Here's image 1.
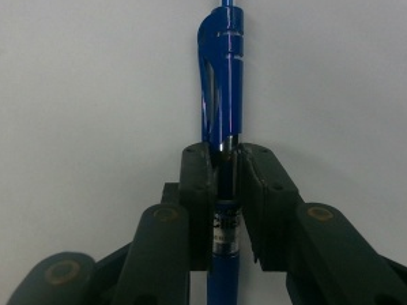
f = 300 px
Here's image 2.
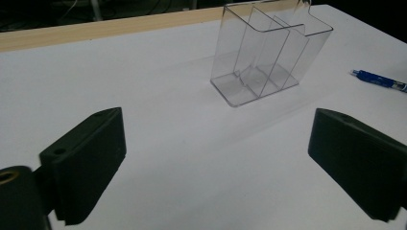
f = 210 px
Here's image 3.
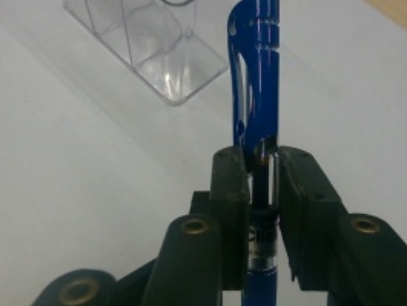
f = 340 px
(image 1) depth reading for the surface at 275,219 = 0.071 m
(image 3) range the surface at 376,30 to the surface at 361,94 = 0.078 m
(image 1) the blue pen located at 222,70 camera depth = 0.085 m
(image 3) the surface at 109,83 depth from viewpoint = 0.236 m
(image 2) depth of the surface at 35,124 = 0.212 m
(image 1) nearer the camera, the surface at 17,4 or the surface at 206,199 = the surface at 206,199
